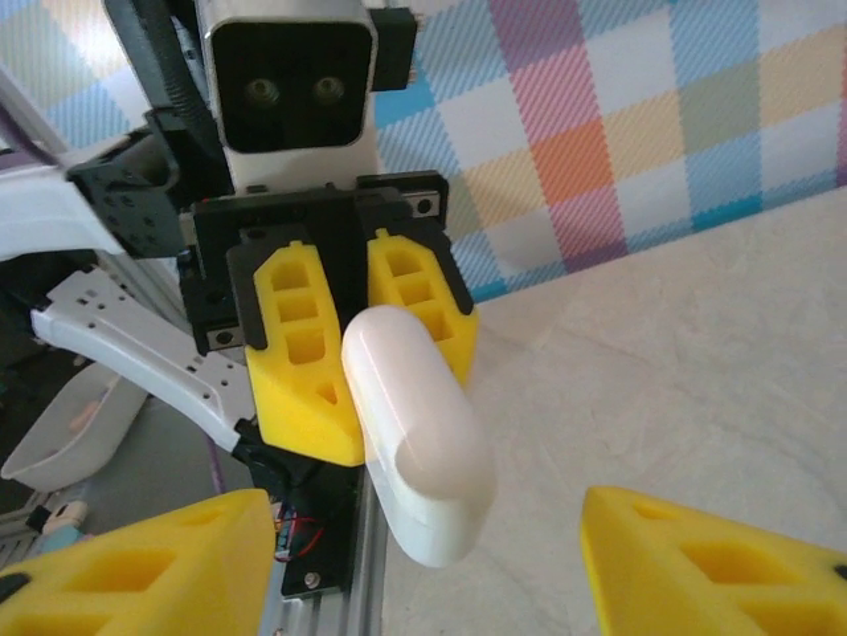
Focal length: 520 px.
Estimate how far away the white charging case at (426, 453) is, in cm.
11.7
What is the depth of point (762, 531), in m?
0.071
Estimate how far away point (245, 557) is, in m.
0.081
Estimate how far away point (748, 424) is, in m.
0.428
